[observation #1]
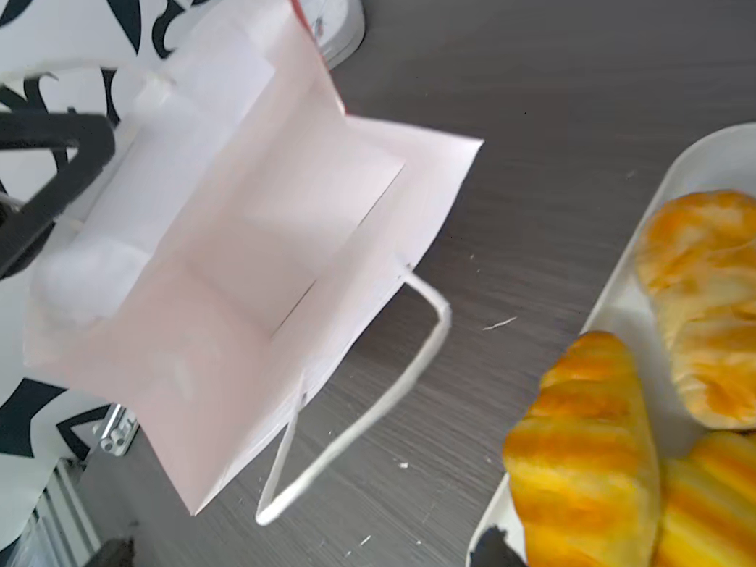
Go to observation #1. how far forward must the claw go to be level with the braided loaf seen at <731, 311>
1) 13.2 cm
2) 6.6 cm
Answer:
1) 13.2 cm
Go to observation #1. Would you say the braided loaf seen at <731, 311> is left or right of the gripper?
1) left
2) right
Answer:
2) right
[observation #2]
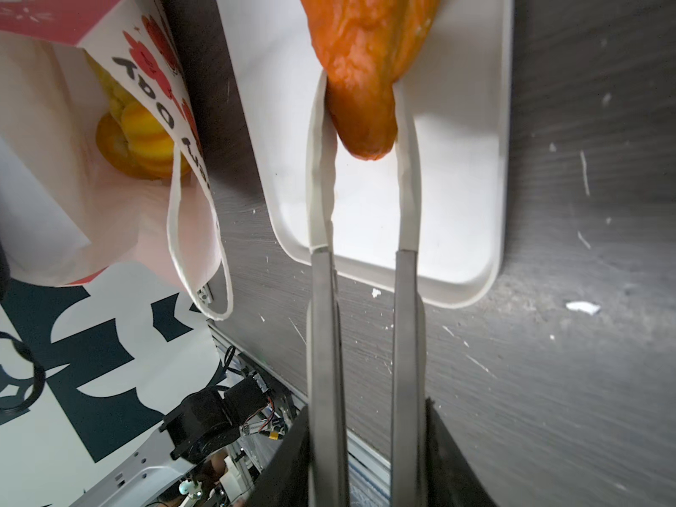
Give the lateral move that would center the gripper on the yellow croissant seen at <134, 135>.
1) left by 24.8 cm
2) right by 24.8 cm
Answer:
1) left by 24.8 cm
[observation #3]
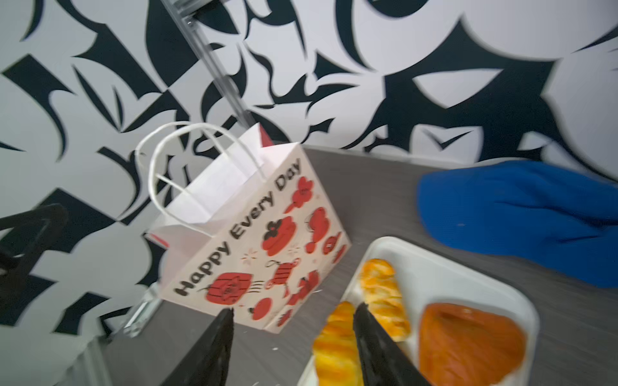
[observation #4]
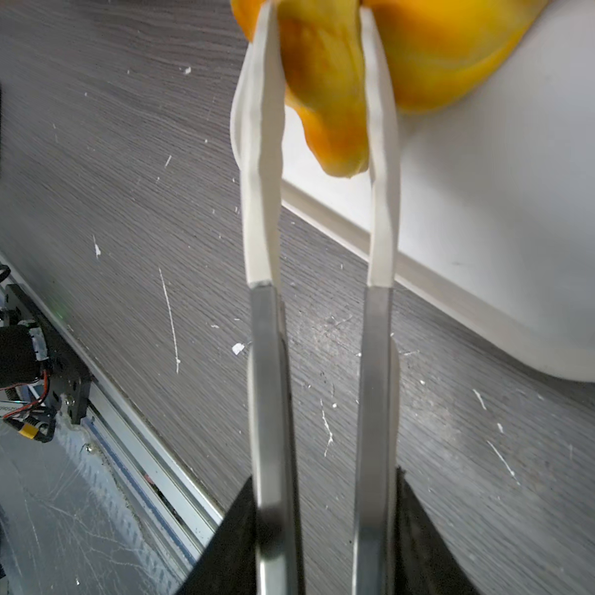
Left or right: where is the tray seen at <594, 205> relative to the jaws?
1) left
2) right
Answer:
2) right
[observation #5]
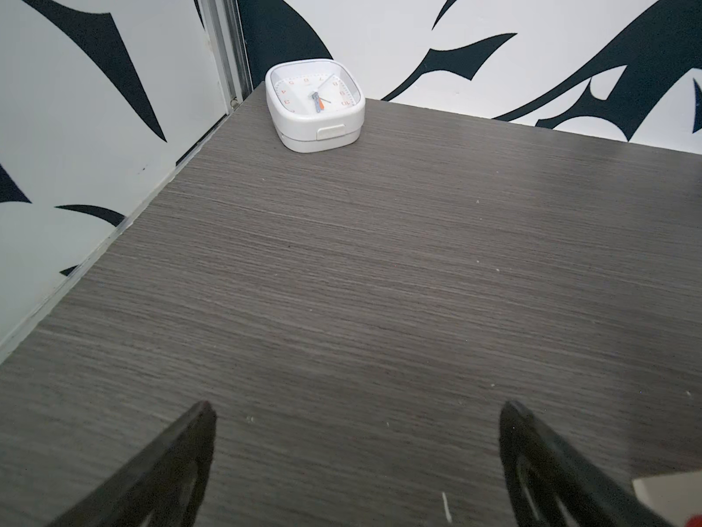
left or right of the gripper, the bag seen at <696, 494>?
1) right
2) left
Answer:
1) right
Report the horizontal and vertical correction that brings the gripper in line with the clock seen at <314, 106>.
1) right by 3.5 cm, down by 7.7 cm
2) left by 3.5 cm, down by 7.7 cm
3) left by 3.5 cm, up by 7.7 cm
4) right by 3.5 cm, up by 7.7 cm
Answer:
3) left by 3.5 cm, up by 7.7 cm
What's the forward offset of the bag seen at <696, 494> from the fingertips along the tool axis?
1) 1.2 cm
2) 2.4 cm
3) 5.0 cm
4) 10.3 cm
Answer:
1) 1.2 cm
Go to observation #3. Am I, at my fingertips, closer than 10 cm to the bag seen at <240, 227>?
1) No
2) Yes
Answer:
1) No
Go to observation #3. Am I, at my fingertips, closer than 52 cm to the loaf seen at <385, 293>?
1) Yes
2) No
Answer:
1) Yes
